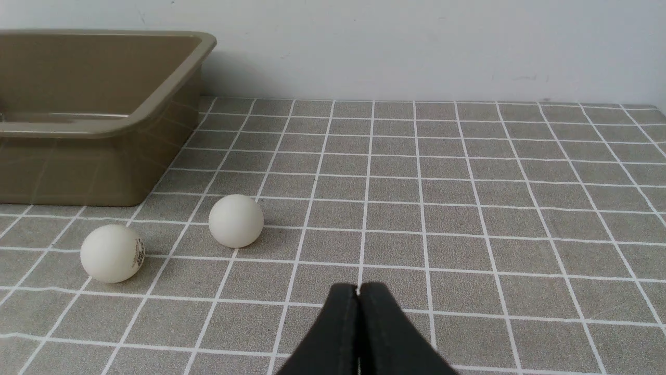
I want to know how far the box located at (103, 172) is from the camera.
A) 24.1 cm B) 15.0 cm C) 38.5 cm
C)

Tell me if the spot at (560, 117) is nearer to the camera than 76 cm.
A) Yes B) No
A)

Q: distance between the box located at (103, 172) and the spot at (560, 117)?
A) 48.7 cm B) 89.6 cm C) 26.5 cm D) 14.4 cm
A)

